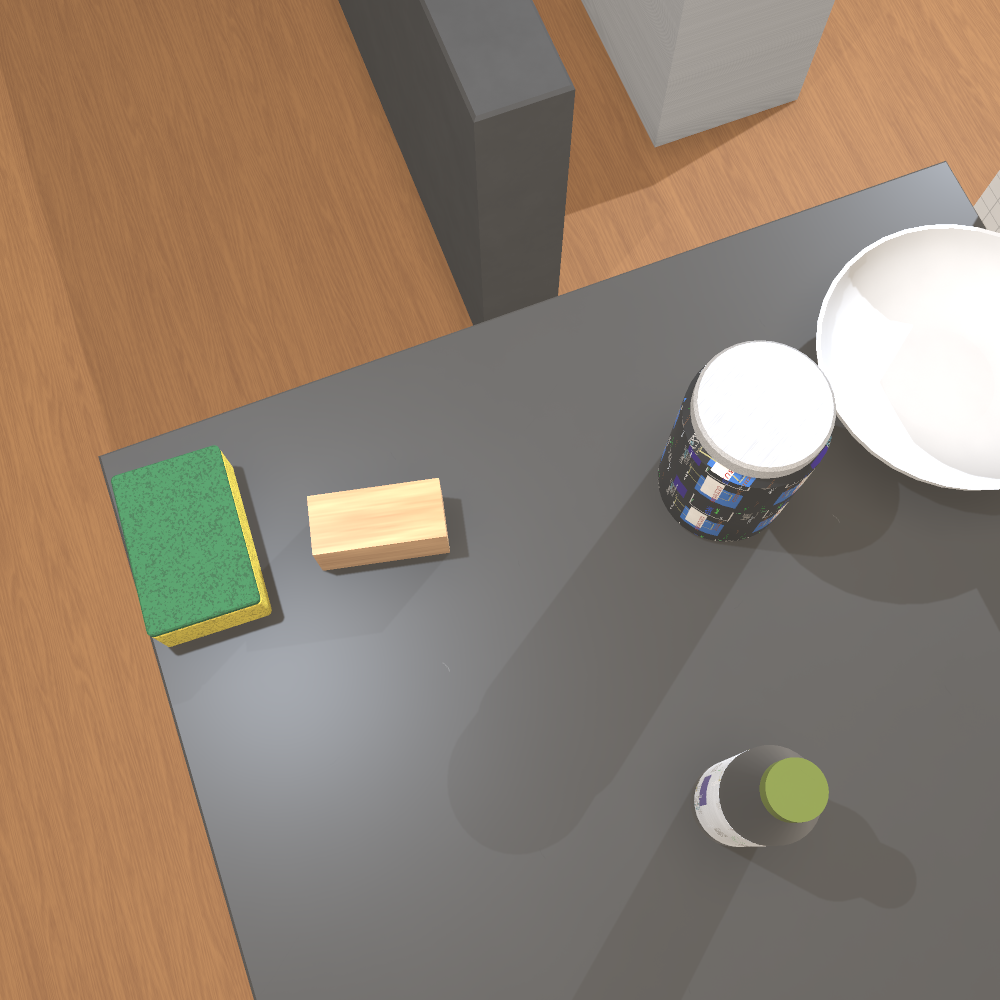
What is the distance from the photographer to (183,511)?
0.695 meters

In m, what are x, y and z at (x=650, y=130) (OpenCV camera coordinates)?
(0.244, -0.599, 1.781)

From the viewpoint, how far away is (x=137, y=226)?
175.9cm

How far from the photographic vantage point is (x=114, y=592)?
1.576 metres

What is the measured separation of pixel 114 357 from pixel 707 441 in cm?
130.8

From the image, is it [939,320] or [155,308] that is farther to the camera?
[155,308]

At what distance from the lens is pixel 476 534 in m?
0.731

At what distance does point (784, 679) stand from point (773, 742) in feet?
0.133

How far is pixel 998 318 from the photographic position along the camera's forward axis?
30.08 inches

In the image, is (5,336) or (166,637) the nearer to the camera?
(166,637)

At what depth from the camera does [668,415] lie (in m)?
0.755

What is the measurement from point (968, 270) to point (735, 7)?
3.070ft

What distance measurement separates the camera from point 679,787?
0.680 m

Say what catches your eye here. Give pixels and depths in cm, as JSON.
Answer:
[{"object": "bowl", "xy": [920, 353], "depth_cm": 76.3}, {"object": "sponge", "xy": [190, 546], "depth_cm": 68.8}]

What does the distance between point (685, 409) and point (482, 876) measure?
0.305 metres

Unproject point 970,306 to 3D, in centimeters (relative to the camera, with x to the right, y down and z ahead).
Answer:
(32.9, -13.5, 76.9)

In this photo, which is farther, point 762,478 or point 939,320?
point 939,320

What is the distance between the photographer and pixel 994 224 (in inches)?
36.48
